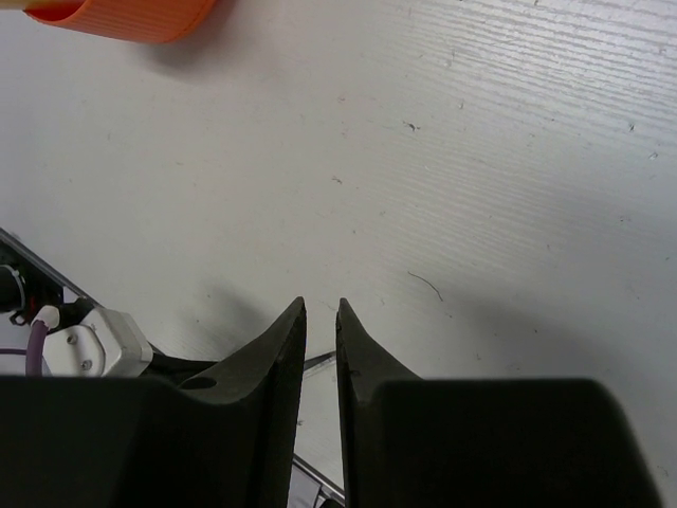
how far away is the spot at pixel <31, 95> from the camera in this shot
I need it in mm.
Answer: 464 mm
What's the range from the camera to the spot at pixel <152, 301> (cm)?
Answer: 43.2 cm
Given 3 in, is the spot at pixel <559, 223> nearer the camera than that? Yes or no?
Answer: No
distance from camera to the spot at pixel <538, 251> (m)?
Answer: 0.227 m
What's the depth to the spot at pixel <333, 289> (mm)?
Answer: 306 mm
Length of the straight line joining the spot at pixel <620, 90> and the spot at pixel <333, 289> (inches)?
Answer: 8.0 in
